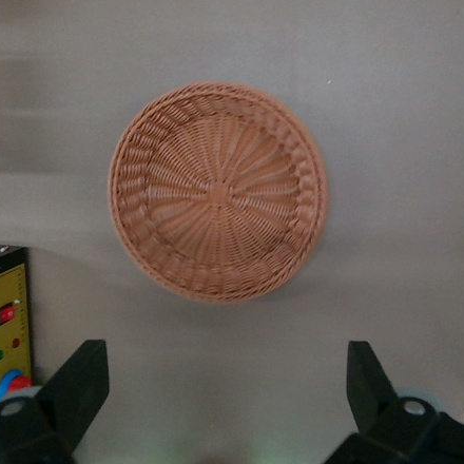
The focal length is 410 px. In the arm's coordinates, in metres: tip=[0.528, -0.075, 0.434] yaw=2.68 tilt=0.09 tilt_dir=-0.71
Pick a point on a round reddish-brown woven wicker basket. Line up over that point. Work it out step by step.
Round reddish-brown woven wicker basket: pixel (219, 195)
Where the gripper would land: (276, 210)
Gap right in the picture ≈ -0.080 m
Gap up in the picture ≈ 0.022 m
Picture right, in the arm's axes = (cos(yaw), sin(yaw)) = (cos(2.68), sin(2.68)) = (-0.895, 0.445)
Picture up, in the arm's axes = (-sin(yaw), cos(yaw)) = (-0.445, -0.895)
Move = gap right × picture right + gap up × picture up = -0.080 × (-0.895, 0.445) + 0.022 × (-0.445, -0.895) = (0.062, -0.055) m
Goal = tip + move = (0.528, -0.075) + (0.062, -0.055) = (0.590, -0.130) m
Distance to move = √(0.062² + (-0.055)²) = 0.083 m
Lined up to begin with (within 0.02 m)? 0.083 ≥ 0.02, so no
